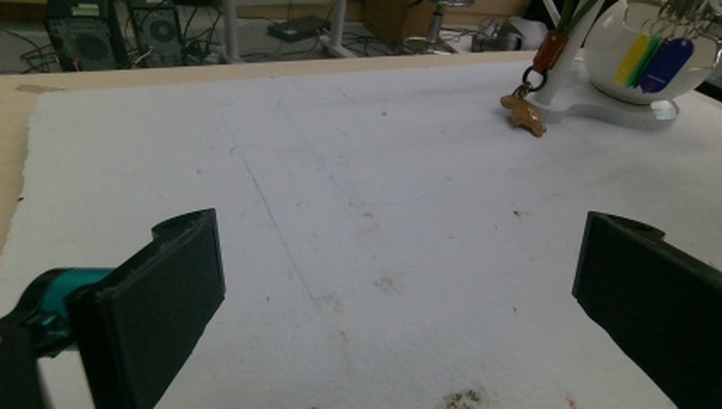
Of the yellow tag at [630, 58] and the point at [363, 26], the one nearer the lens is the yellow tag at [630, 58].
Between the point at [189, 63] and the yellow tag at [630, 58], the distance is 1.737 meters.
The direct distance between the point at [593, 16] and the point at [150, 50] works out to 1.509 meters.
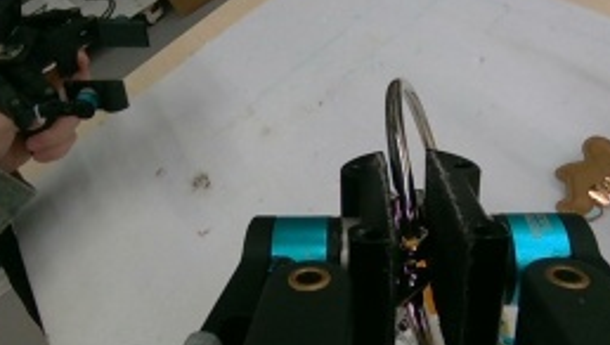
Of the brown gingerbread charm at [594, 183] and the point at [43, 287], the one nearer the lens is the brown gingerbread charm at [594, 183].
Between the point at [301, 320] and the brown gingerbread charm at [594, 183], the distance is 0.308 meters.
The direct distance between the point at [235, 209] and the point at [481, 135] works out to 0.204 meters.
